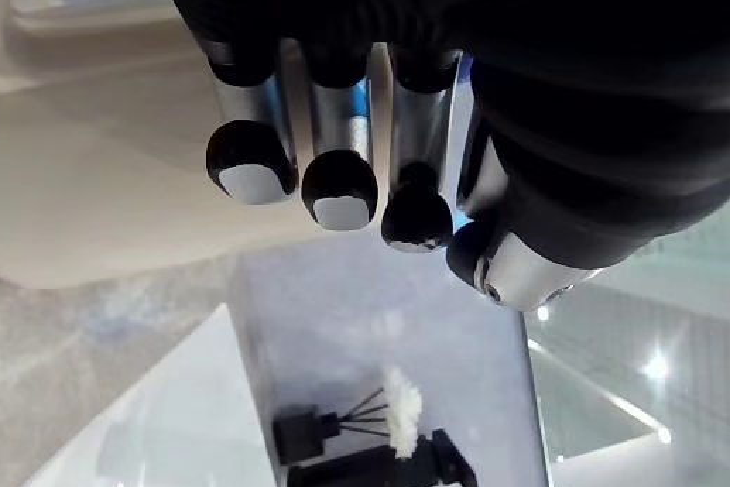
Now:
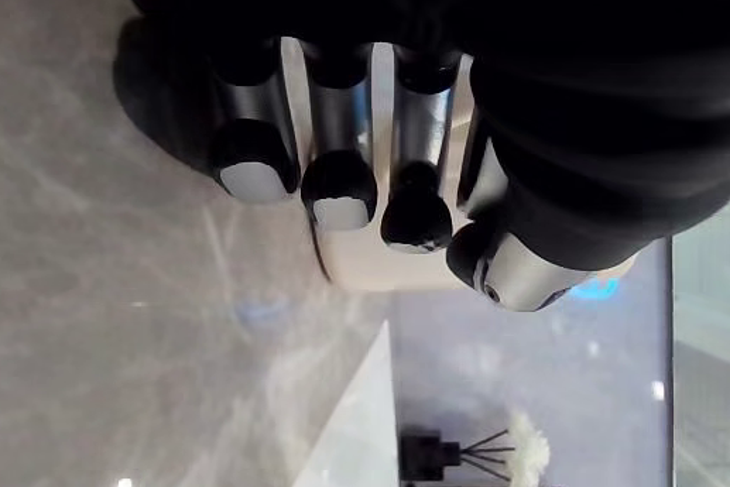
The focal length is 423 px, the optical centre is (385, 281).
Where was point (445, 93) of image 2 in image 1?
on the gripper
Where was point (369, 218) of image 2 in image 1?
on the gripper
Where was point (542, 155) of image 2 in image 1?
on the gripper
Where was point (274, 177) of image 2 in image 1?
on the gripper
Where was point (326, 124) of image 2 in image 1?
on the gripper
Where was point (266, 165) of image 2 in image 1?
on the gripper
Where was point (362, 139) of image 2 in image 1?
on the gripper
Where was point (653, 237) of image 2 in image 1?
on the gripper
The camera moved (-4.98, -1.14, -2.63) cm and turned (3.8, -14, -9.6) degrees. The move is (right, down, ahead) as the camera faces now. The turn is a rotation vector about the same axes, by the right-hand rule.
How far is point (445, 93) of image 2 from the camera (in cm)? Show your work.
Same point in image 1: it moves with the camera, so can't triangulate
Estimated depth ≈ 9.2 cm
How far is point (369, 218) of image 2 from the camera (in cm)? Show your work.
Same point in image 1: it moves with the camera, so can't triangulate
Estimated depth ≈ 9.9 cm
